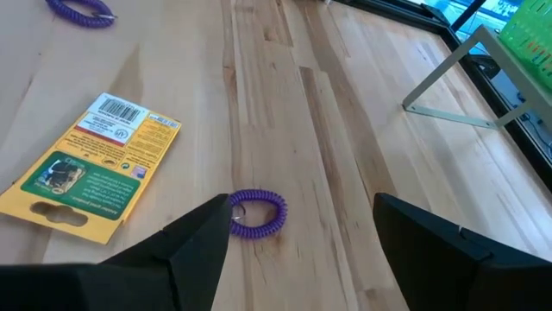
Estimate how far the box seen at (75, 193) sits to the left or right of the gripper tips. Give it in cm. Left 15.1 centimetres.
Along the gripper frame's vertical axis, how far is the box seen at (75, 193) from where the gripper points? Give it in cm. Down 3.5 centimetres.
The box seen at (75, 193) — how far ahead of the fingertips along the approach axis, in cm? 6.9 centimetres.
